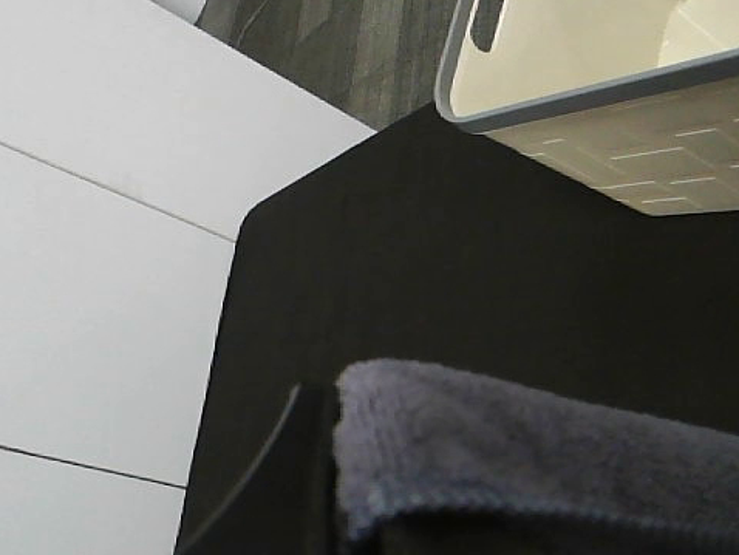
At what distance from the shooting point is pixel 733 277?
0.548 meters

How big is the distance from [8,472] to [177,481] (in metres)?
0.227

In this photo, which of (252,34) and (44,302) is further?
(252,34)

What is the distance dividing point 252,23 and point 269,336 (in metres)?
2.791

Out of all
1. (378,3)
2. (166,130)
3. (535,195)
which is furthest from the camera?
(378,3)

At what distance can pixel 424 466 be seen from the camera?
0.091 meters

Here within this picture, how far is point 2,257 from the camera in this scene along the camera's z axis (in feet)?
3.325

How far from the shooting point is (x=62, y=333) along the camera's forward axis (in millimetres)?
1037

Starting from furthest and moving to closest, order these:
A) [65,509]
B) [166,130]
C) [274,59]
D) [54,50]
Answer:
[274,59]
[166,130]
[54,50]
[65,509]

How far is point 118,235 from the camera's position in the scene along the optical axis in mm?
1131

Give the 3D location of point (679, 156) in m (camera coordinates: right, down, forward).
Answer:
(0.198, -0.078, 0.496)

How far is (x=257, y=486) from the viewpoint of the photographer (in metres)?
0.087

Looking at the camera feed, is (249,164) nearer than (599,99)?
No

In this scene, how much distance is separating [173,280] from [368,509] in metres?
1.127

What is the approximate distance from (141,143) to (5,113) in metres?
0.205

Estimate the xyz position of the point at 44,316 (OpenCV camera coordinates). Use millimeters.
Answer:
(-441, 52, 1028)

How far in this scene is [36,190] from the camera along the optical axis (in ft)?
3.506

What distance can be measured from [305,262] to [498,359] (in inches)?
15.88

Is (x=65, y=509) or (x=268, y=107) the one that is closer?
(x=65, y=509)

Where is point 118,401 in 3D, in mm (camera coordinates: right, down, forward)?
(-349, 171, 1062)

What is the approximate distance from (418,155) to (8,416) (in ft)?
1.998

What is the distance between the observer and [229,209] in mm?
1277

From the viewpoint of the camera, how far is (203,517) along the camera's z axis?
102.0cm
